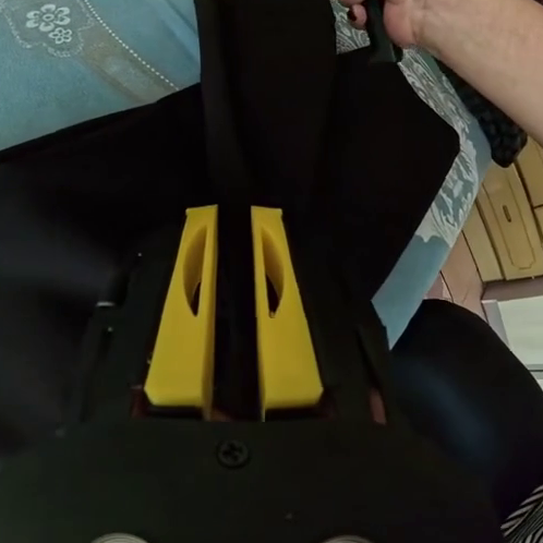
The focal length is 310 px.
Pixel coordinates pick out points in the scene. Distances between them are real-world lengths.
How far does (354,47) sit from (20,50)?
444 millimetres

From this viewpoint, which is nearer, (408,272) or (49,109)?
(49,109)

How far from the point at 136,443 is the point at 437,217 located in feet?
1.509

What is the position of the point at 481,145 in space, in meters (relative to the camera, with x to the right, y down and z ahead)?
(0.468, -0.252, 0.555)

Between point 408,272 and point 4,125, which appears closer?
point 4,125

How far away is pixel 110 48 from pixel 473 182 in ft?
1.989

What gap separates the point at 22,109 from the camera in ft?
0.557

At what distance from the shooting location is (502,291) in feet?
5.717

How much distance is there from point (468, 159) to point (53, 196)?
63.7 centimetres

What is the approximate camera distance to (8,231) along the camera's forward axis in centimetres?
14.4

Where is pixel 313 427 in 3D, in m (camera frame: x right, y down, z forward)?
(0.009, 0.031, 0.058)

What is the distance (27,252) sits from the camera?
15.1 cm

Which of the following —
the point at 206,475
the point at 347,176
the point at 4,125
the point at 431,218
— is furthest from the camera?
the point at 431,218

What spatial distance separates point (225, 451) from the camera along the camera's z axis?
2.15 inches

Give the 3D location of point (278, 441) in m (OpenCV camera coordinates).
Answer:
(0.002, 0.033, 0.055)

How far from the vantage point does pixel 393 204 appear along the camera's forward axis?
329 millimetres

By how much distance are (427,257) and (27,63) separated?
498 mm

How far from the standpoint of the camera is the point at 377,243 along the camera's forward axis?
0.310m

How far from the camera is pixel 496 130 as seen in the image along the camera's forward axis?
551 millimetres

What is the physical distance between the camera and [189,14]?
0.829 ft

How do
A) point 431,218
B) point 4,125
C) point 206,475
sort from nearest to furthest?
point 206,475
point 4,125
point 431,218

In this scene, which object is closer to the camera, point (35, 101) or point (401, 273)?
point (35, 101)

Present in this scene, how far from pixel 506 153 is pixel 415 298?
20.06 inches
